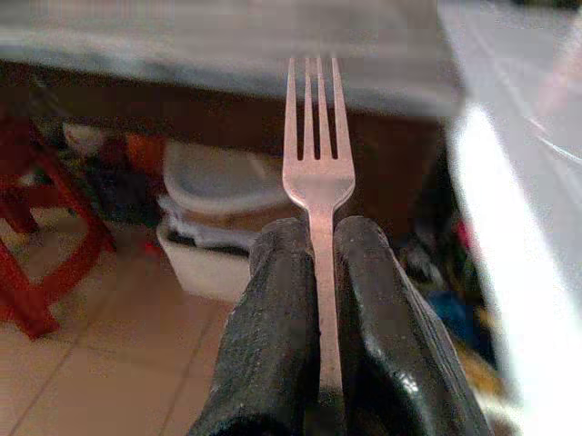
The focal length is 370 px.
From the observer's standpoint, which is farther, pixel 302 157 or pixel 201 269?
pixel 201 269

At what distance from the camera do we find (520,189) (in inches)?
5.86

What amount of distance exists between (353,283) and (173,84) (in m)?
0.265

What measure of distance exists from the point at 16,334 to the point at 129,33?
2.953 feet

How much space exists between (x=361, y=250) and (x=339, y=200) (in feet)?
0.122

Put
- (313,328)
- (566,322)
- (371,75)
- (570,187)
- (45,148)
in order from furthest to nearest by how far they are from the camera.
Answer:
(45,148) → (371,75) → (570,187) → (566,322) → (313,328)

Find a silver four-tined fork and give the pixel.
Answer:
(318,180)

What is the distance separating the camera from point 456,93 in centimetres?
23.8

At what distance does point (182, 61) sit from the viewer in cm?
26.7

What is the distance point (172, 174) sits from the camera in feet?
2.770

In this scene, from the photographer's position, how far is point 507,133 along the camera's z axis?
0.582 ft

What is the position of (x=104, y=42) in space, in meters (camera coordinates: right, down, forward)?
(-0.147, -0.133, 0.286)

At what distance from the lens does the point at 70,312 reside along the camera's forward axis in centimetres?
91.8

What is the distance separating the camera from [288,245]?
0.077 meters

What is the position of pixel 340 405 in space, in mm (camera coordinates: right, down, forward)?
(9, 35, 66)

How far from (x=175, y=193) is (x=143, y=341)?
366 mm

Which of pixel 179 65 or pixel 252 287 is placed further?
pixel 179 65

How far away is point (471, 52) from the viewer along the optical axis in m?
0.267
